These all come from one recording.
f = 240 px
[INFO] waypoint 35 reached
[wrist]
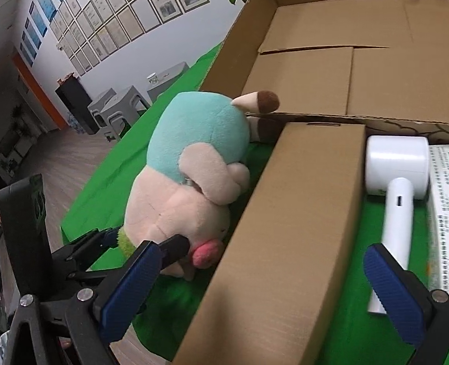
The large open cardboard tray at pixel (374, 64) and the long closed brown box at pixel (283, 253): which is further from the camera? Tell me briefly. Farther: the large open cardboard tray
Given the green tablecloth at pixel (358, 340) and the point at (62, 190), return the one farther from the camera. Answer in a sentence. The point at (62, 190), it's more distant.
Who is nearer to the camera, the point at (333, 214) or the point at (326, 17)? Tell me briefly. the point at (333, 214)
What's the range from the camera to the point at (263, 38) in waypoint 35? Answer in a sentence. That's 35.1 centimeters.
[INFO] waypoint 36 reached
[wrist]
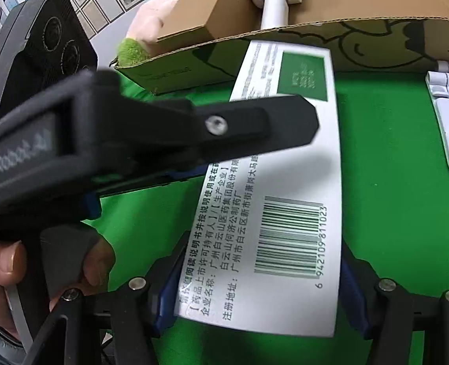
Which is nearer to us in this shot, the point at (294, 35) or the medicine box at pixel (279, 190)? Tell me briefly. The medicine box at pixel (279, 190), it seems.
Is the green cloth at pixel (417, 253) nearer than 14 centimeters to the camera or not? yep
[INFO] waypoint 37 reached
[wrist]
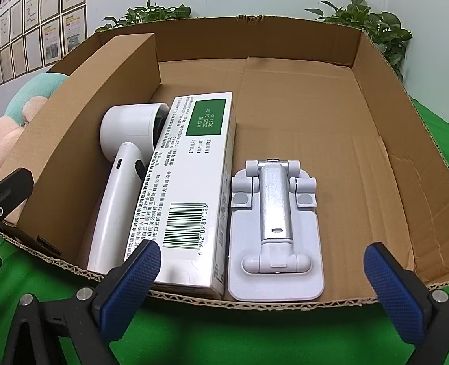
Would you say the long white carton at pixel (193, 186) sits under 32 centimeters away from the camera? yep
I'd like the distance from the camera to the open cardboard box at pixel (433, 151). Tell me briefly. Maybe 13.2 centimeters.
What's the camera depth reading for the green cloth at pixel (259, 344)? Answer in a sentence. That's 12.2 centimeters.
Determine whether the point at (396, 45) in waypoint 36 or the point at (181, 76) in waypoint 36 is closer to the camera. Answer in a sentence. The point at (396, 45) in waypoint 36 sits closer.
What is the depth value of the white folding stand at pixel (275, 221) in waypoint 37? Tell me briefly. Looks like 15.2 centimeters.
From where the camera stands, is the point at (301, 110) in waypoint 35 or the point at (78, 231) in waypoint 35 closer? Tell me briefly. The point at (301, 110) in waypoint 35, I think.
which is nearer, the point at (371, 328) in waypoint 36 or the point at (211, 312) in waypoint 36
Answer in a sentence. It's the point at (371, 328) in waypoint 36.
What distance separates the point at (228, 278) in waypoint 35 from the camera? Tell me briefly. 15.1 centimeters or so.
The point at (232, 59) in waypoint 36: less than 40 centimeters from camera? yep
